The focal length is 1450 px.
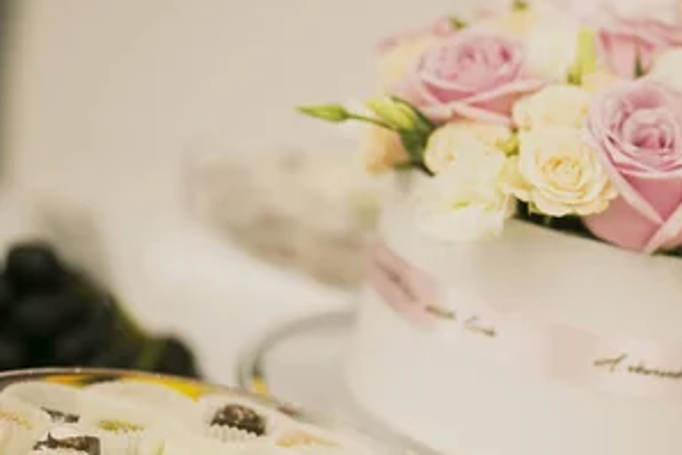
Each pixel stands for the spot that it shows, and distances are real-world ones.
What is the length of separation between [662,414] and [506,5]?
0.29m

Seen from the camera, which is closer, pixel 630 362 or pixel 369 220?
pixel 630 362

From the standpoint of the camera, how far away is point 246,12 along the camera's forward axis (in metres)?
2.14

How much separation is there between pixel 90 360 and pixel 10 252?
100 mm

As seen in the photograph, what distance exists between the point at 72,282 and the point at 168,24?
118 cm

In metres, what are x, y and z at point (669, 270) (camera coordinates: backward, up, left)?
(-0.80, -0.02, -0.18)

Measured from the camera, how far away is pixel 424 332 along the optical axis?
0.86 meters

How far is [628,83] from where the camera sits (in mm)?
795

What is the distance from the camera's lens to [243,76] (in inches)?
84.9

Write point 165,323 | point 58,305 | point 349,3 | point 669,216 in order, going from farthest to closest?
point 349,3 > point 165,323 > point 58,305 > point 669,216

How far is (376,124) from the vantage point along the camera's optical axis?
851mm

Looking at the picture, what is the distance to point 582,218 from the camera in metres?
0.81

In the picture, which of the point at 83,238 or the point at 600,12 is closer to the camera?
the point at 600,12

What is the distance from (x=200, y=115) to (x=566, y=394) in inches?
55.3

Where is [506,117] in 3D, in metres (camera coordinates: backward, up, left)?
(-0.82, 0.06, -0.09)

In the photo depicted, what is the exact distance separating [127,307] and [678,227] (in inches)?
23.5

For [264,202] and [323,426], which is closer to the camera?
[323,426]

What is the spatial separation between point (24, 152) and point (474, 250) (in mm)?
1518

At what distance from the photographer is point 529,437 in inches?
32.9

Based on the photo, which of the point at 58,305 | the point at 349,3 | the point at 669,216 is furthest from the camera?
the point at 349,3

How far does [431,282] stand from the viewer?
33.6 inches

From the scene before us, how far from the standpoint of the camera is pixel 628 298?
2.64 ft

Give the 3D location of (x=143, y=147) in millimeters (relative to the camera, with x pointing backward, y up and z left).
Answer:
(-2184, 119, 293)
